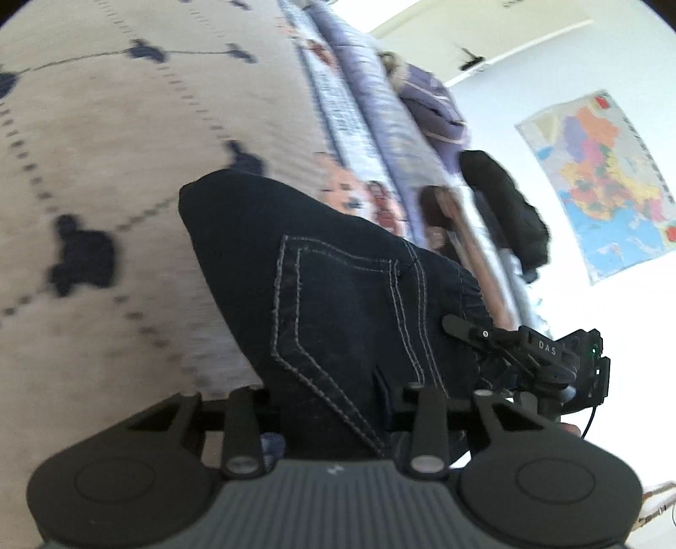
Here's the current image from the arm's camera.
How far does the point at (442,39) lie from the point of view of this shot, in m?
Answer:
About 1.547 m.
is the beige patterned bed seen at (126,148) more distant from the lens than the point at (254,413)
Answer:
Yes.
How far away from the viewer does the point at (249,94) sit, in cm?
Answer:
Approximately 37.2 cm.
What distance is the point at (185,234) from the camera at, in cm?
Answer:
Looks like 23.3 cm.
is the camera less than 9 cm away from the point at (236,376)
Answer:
No.
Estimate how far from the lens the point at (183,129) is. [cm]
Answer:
It's 26.1 cm away.
